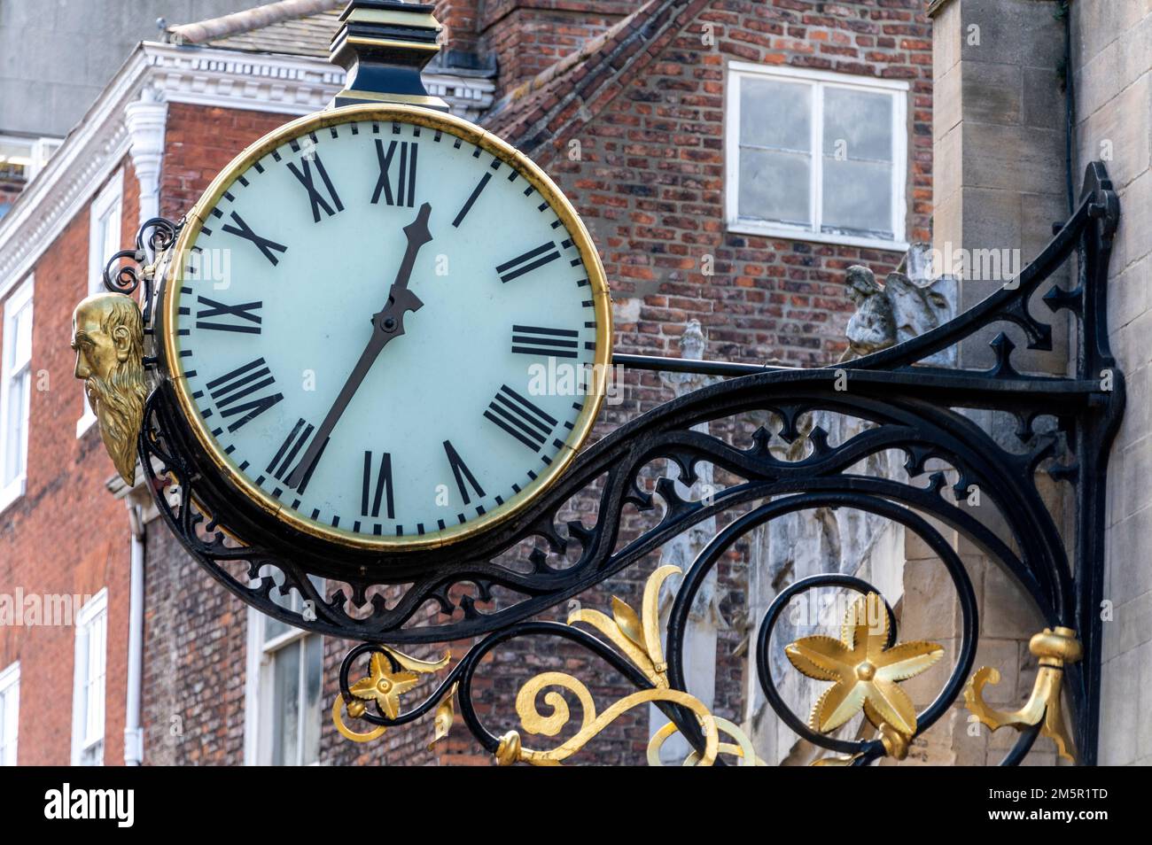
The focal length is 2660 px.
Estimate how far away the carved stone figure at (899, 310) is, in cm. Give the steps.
Edges: (842, 354), (955, 354)
Real size ~ 33.3 cm
Size in pixels = 955 - 842 = 113 px
Distance from the camera = focal length * real size / size in pixels = 2660 * 33.3 / 113 = 783.9 cm
